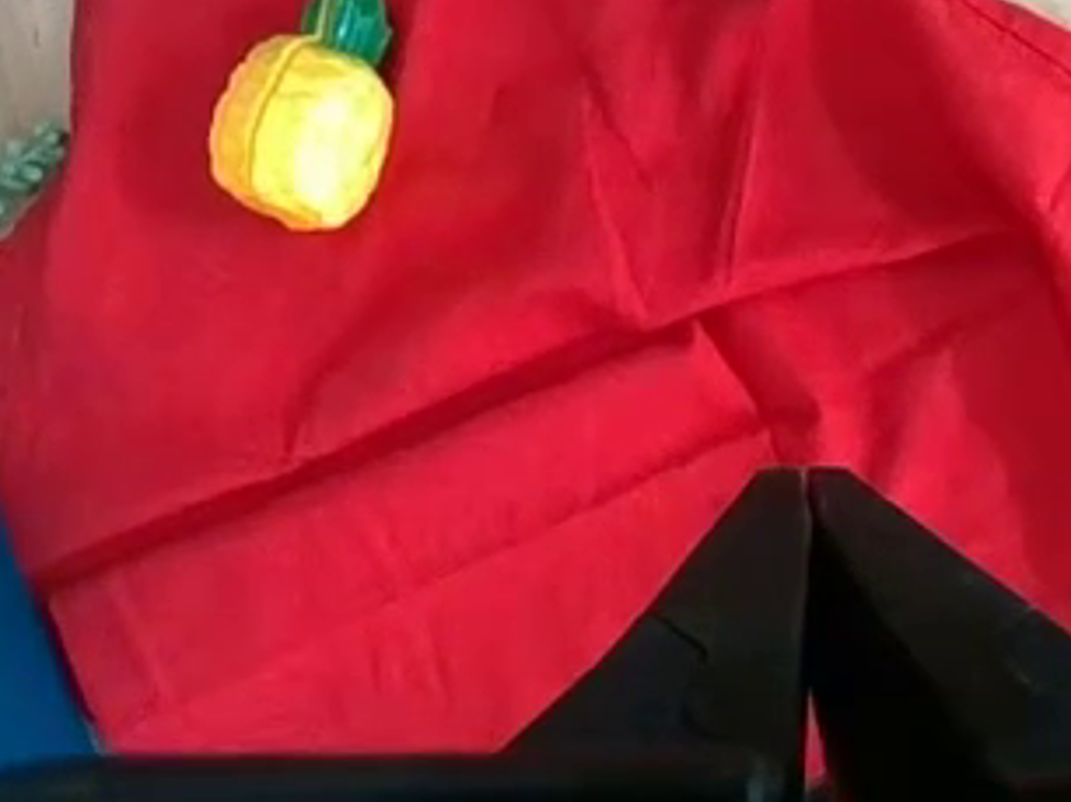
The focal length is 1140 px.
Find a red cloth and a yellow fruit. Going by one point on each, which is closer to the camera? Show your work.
Red cloth: at (768, 229), depth ≈ 35.1 cm
Yellow fruit: at (302, 120), depth ≈ 31.9 cm
Comparison: 31.9 < 35.1
Closer to the camera: yellow fruit
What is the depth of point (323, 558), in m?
0.346
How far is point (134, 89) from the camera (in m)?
0.355
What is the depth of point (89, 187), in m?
0.349
